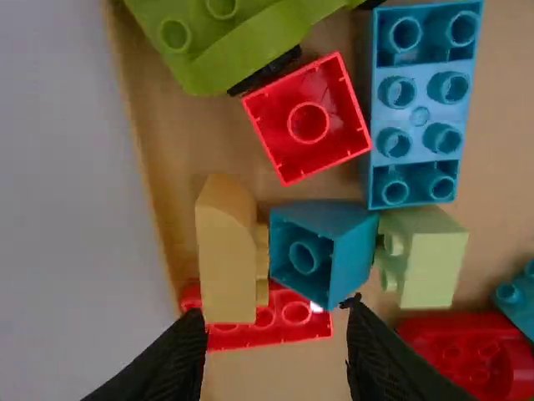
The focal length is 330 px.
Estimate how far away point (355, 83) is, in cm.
12.0
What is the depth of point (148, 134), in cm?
12.8
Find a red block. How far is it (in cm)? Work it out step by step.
Pixel: (306, 119)
Edge pixels: (262, 141), (356, 99)
Size in pixels = √((356 − 262)² + (141 − 99)²) = 103 px
Physical size ≈ 3.4 cm
Depth = focal length × physical size / size in pixels = 330 × 3.4 / 103 = 10.9 cm
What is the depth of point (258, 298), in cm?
13.1
